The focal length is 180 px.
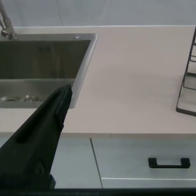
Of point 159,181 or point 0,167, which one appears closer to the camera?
point 0,167

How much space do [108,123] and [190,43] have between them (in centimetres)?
45.2

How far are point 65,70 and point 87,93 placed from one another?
13.12 inches

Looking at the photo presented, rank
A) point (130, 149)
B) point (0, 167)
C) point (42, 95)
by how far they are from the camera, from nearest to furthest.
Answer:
1. point (0, 167)
2. point (130, 149)
3. point (42, 95)

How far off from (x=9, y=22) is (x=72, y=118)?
52.4 centimetres

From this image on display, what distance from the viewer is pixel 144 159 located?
1.339 feet

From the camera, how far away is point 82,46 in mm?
667

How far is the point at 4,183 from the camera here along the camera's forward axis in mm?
66

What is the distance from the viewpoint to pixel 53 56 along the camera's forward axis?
28.06 inches

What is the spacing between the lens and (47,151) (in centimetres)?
9.2

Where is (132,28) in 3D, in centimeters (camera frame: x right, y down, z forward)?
(14.2, -28.4, 71.6)

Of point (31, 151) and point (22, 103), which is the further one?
point (22, 103)

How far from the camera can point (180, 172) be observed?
440 millimetres

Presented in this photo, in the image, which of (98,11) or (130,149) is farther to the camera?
(98,11)

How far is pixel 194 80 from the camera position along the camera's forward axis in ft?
1.358

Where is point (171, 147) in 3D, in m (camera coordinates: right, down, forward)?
(0.159, 0.109, 0.365)

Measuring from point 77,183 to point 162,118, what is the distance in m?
0.340

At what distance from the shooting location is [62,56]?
0.704m

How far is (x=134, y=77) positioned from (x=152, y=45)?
203 mm

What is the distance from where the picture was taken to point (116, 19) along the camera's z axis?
0.737m

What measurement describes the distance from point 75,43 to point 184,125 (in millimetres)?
492

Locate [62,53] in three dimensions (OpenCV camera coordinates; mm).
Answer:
(-128, -168, 697)

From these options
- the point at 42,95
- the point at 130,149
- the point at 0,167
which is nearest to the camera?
the point at 0,167
